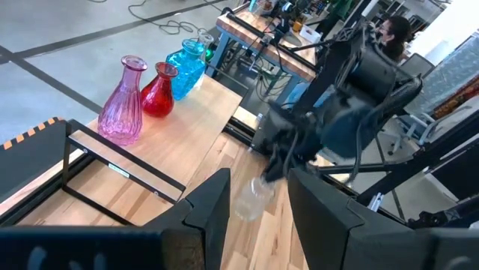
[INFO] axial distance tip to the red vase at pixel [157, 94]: 37 centimeters
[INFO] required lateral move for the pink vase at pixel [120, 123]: Left
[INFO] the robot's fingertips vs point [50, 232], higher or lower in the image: Higher
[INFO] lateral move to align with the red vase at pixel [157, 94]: Left 17 centimeters
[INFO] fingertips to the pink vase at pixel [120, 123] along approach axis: 28 centimeters
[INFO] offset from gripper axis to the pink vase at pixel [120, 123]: Left 21 centimeters, down 6 centimeters
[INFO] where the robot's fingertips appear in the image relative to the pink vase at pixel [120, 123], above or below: Below
